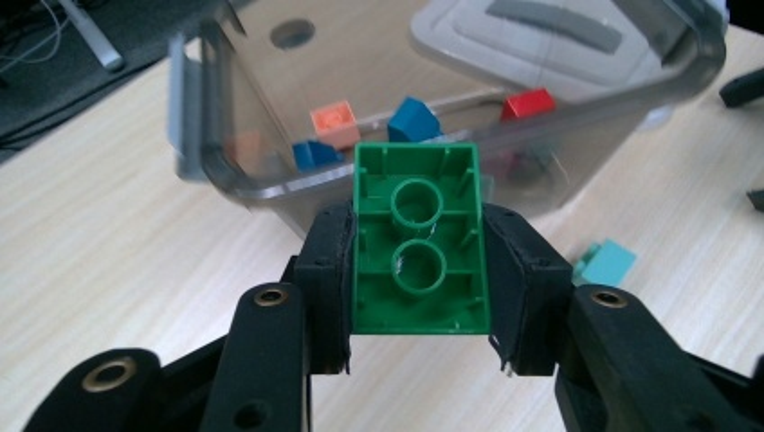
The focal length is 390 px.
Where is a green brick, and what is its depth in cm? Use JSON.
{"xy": [399, 305], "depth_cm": 9.3}
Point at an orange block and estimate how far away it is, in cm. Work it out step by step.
Pixel: (336, 126)
Edge pixels: (328, 105), (342, 148)
Apparent span = √((342 − 328)² + (148 − 105)²) = 45 px
Actual span ≈ 3.7 cm
Distance = focal length × actual span / apparent span = 390 × 3.7 / 45 = 32.1 cm
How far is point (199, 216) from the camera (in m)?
0.311
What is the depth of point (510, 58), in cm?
34.9
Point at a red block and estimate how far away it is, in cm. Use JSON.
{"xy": [527, 103], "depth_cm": 28.6}
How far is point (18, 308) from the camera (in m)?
0.289
